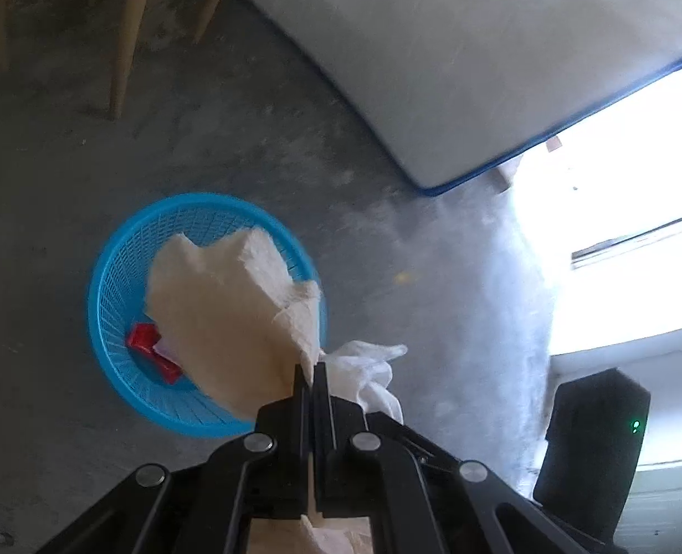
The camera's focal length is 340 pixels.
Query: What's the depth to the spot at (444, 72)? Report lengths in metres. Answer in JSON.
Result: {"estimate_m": 0.673}
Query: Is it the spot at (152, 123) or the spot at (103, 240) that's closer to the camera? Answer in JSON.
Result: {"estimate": "spot at (103, 240)"}
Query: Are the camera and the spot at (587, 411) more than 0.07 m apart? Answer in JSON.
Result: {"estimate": true}
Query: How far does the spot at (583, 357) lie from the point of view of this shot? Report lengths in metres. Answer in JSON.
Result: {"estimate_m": 1.254}
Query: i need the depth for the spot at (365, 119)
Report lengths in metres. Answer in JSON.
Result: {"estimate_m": 0.863}
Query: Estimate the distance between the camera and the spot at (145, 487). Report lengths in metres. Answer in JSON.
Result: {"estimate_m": 0.054}
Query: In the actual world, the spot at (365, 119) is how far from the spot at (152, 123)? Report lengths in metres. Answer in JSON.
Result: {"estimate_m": 0.556}
